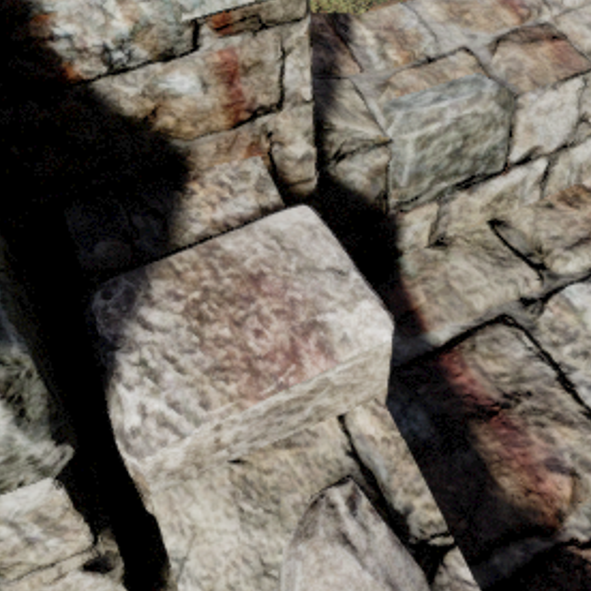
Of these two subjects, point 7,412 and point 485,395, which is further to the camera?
point 485,395

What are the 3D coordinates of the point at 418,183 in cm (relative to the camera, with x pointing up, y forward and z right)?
(55, 324, 58)

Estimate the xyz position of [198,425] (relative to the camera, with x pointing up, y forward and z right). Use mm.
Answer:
(-307, 1786, -248)

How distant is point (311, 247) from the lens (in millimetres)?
2075

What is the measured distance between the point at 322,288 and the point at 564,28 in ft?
7.72

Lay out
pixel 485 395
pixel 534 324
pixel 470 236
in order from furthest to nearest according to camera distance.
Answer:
pixel 470 236 > pixel 534 324 > pixel 485 395

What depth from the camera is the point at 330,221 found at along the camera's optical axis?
326 cm

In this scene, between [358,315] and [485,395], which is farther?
[485,395]

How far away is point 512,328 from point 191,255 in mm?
1872

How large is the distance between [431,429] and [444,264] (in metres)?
0.93

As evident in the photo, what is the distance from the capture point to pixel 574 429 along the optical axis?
3053mm

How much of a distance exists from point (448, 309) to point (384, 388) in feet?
4.88

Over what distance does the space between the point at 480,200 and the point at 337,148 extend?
1.08 meters

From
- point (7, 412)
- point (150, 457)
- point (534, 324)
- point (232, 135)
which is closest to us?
point (7, 412)

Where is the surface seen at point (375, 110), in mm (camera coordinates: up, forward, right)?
(869, 3101, 370)

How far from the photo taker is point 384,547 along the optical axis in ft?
6.03

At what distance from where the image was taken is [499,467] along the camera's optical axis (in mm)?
2974

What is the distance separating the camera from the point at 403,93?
3.18 meters

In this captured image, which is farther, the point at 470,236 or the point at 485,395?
the point at 470,236

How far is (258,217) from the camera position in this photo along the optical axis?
229 centimetres

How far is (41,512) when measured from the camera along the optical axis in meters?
1.86

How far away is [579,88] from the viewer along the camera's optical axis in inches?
133

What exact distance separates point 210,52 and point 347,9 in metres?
8.28
